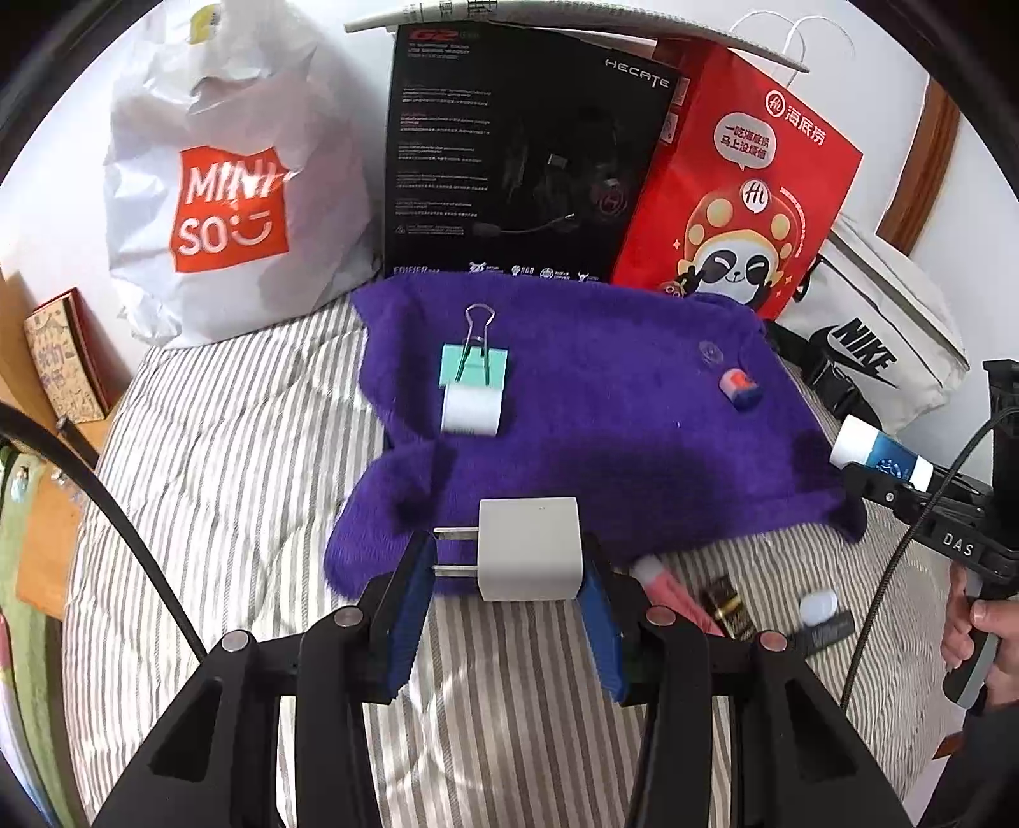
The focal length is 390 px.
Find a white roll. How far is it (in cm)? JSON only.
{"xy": [472, 409], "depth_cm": 21.0}
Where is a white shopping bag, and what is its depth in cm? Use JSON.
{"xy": [239, 199], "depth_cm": 15.4}
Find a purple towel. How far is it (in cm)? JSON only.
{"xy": [617, 415], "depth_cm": 25.7}
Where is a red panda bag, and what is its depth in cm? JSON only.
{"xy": [748, 182], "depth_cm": 23.7}
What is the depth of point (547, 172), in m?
0.248
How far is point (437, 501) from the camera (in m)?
0.198
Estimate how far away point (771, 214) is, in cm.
25.8
